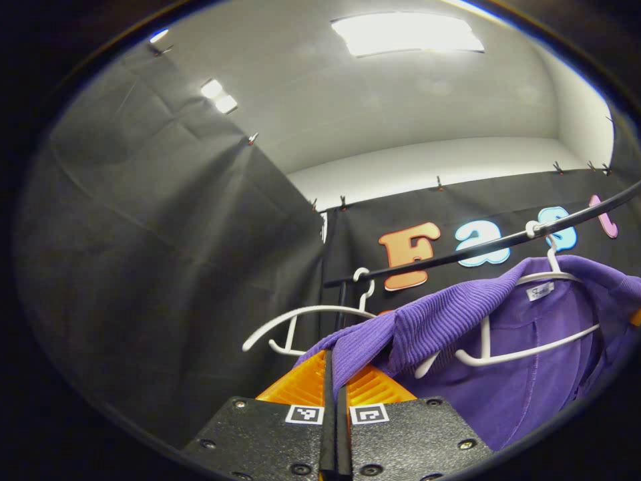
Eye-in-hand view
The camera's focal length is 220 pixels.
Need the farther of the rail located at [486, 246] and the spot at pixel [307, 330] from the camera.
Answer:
That's the spot at pixel [307, 330].
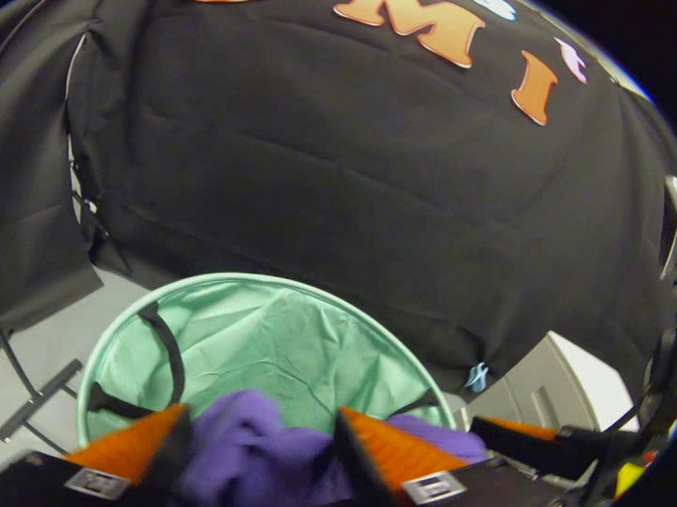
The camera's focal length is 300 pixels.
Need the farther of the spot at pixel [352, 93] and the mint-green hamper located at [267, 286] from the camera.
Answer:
That's the spot at pixel [352, 93].
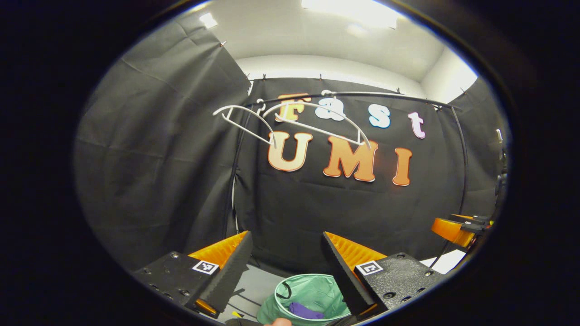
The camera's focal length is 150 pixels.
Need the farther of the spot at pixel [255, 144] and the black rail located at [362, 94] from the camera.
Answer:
That's the spot at pixel [255, 144].
